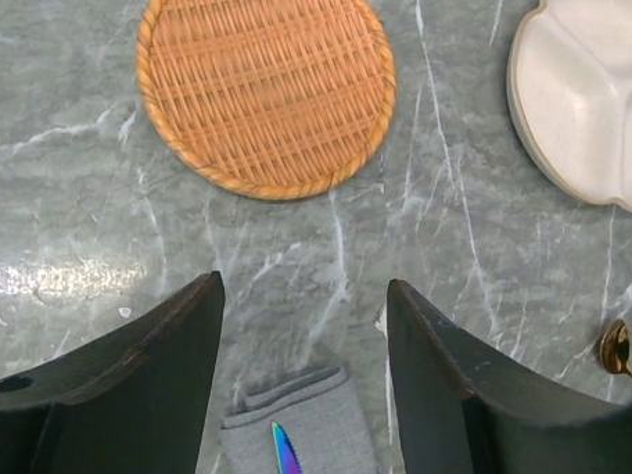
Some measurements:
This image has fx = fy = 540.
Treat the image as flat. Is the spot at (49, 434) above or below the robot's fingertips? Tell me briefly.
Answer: In the image, the spot at (49, 434) is below the robot's fingertips.
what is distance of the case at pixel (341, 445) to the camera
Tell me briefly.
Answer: The camera sees the case at pixel (341, 445) at a depth of 36.8 centimeters.
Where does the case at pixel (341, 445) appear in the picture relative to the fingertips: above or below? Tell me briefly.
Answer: In the picture, the case at pixel (341, 445) is below the fingertips.
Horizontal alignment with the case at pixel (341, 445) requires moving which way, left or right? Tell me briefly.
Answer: Compared with the jaws, the case at pixel (341, 445) is off to the right.
